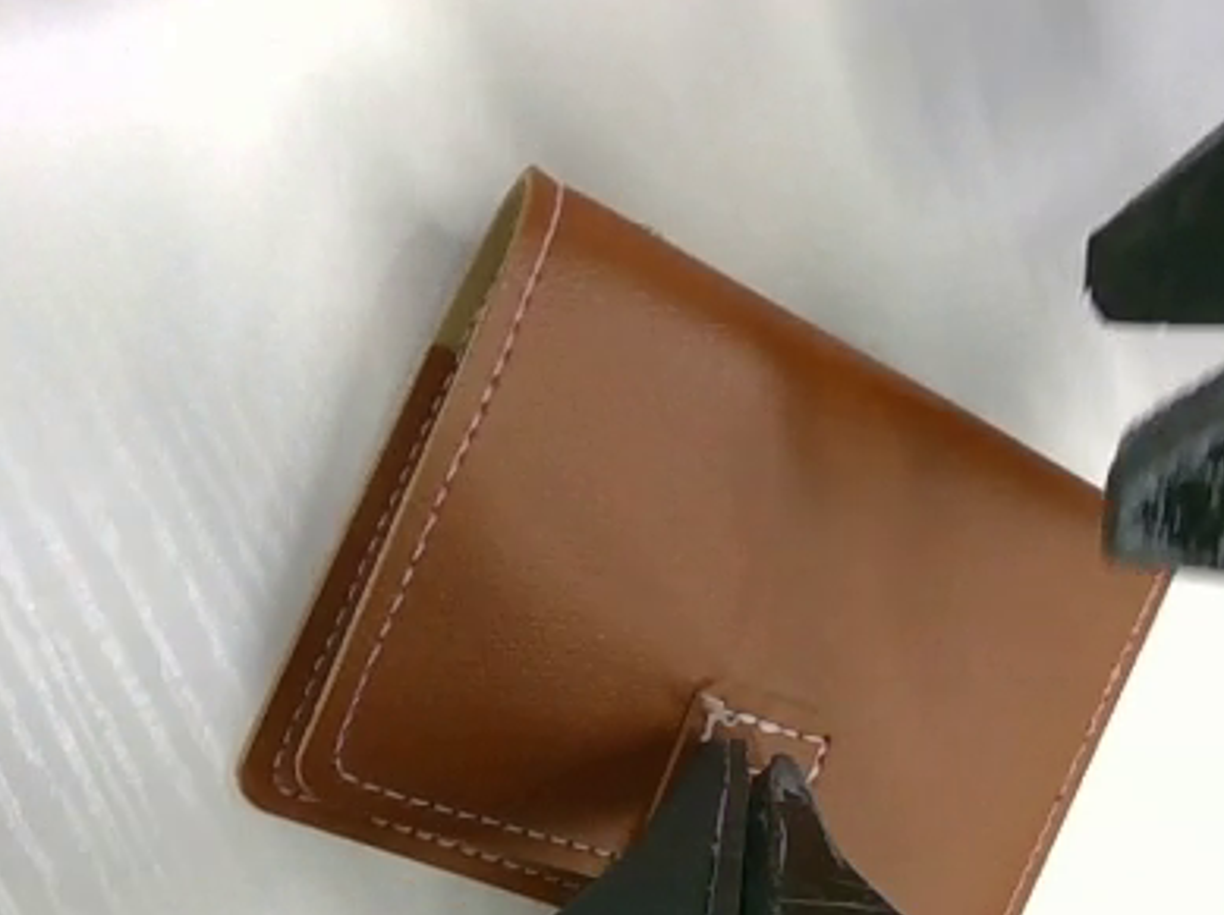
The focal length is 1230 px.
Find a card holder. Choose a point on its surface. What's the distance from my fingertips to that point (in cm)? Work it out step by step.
Where the fingertips would meet: pixel (741, 786), depth ≈ 14.9 cm
Card holder: pixel (659, 517), depth ≈ 14.1 cm
Ahead = object depth - fingertip depth = 14.1 - 14.9 = -0.8 cm
Right of the fingertips ≈ -0.9 cm
Down from the fingertips ≈ -3.2 cm
Straight-line distance = √(ahead² + right² + down²) = √((-0.8)² + (-0.9)² + (-3.2)²) = 3.4 cm
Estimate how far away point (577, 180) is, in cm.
15.6
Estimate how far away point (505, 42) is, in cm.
15.0
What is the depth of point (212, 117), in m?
0.135
